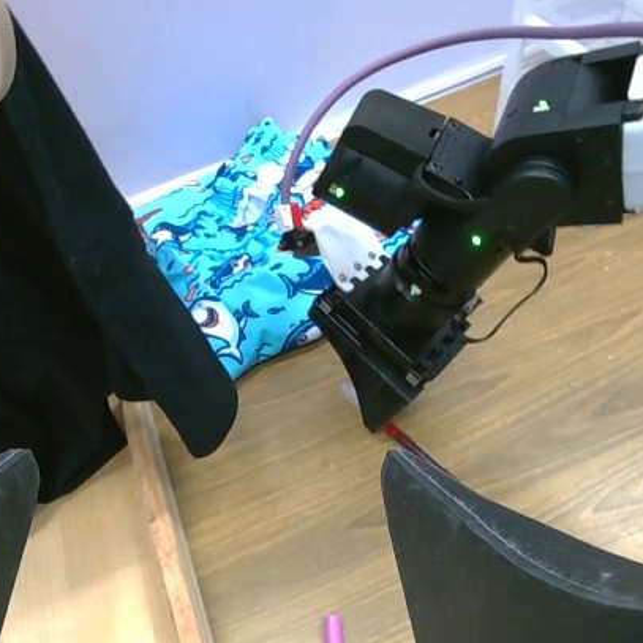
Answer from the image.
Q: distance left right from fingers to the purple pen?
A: right 7.7 cm
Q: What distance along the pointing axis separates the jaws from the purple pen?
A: 7.0 cm
